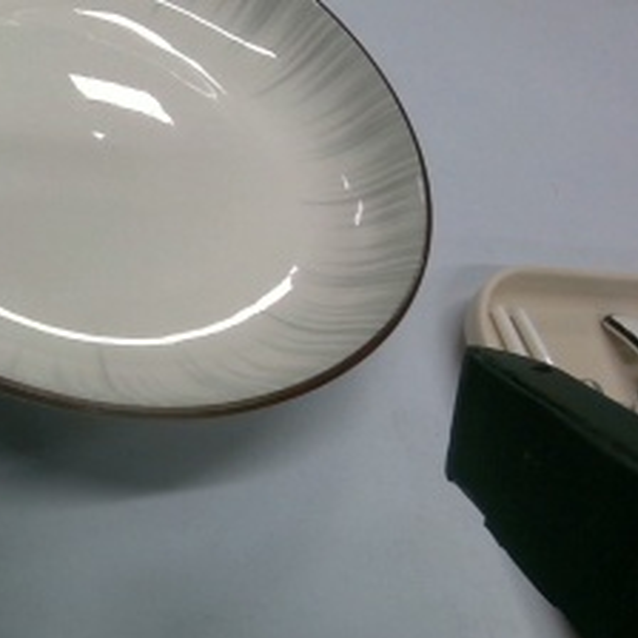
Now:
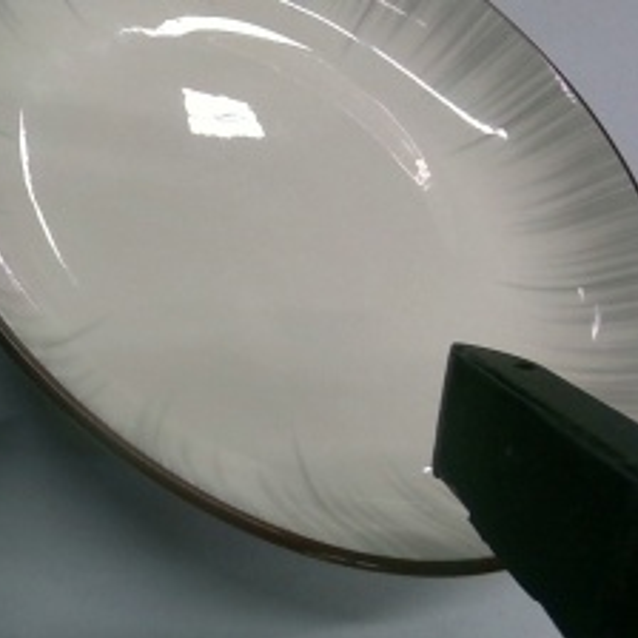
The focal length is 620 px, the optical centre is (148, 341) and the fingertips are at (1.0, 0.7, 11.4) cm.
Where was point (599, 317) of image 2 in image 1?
[374, 219]
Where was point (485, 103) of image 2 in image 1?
[282, 49]
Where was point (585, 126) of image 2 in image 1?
[358, 60]
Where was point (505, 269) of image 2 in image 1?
[307, 190]
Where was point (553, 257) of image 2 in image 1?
[341, 175]
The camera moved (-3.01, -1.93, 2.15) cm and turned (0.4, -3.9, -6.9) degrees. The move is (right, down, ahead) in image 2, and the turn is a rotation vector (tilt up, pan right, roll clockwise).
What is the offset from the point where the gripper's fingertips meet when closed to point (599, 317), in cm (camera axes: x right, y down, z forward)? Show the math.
Same point in image 1: (374, 219)
Lens distortion: small
Without the rotation = (374, 219) rotated by (-0.4, 3.9, 6.9) degrees = (436, 251)
Disparity in x = 436 - 599 = -163 px
Pixels from centre = 436 - 148 = 288 px
Depth = (focal length * move right - pixels from centre * move ahead) / disparity = (620 * (-3.01) - 288 * 2.15) / (-163) = (-1866.2 - 619.2) / (-163) = -2485.4 / (-163) = 15.2 cm
Right of the camera ~ 11.2 cm
Down from the camera ~ -0.6 cm
Offset = (right, down, depth) - fingertips = (11.2, -0.6, 15.2) - (1.0, 0.7, 11.4) = (10.2, -1.3, 3.8) cm
Would closing now pinch that exact spot? no
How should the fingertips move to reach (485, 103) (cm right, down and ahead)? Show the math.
Same point in image 1: (282, 49)
Lens distortion: small
Without the rotation = (282, 49) rotated by (-0.4, 3.9, 6.9) degrees = (361, 70)
Disparity in x = 361 - 485 = -124 px
Pixels from centre = 361 - 148 = 213 px
Depth = (focal length * move right - pixels from centre * move ahead) / disparity = (620 * (-3.01) - 213 * 2.15) / (-124) = (-1866.2 - 457.95) / (-124) = -2324.15 / (-124) = 18.7 cm
Right of the camera = (x - centre x) * depth / focal length = (485 - 148) * 18.7 / 620 = 10.2 cm
Down from the camera = (y - centre y) * depth / focal length = (103 - 341) * 18.7 / 620 = -7.2 cm
Offset = (right, down, depth) - fingertips = (10.2, -7.2, 18.7) - (1.0, 0.7, 11.4) = (9.2, -7.9, 7.3) cm
Would closing now pinch that exact spot? no
